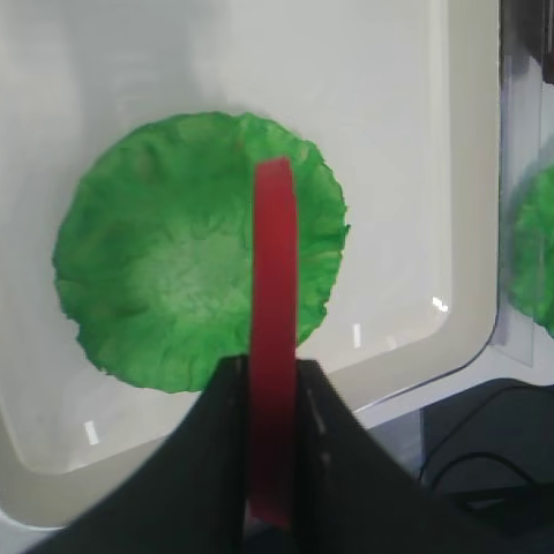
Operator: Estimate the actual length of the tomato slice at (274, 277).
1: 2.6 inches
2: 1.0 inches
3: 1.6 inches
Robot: 1
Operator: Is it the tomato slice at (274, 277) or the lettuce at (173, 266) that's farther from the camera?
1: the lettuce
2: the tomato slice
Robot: 1
